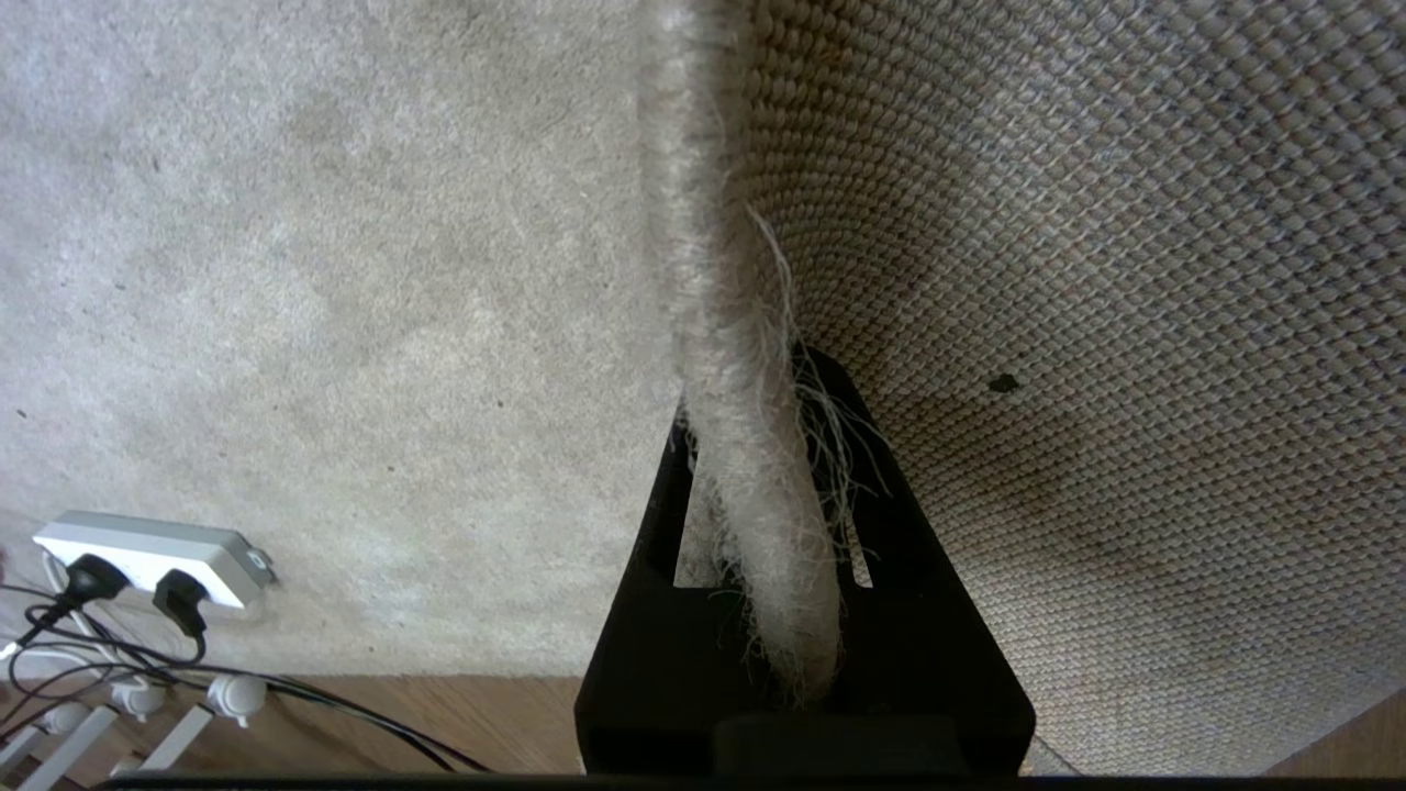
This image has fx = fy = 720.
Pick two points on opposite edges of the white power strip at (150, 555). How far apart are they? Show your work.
Actual span: about 20.5 cm
Opposite edges: (35, 534), (277, 578)
Span in pixels = sqrt((277 - 35)^2 + (578 - 534)^2) = 246 px
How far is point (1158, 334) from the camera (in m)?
0.198
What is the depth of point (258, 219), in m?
0.321
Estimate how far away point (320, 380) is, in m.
0.385
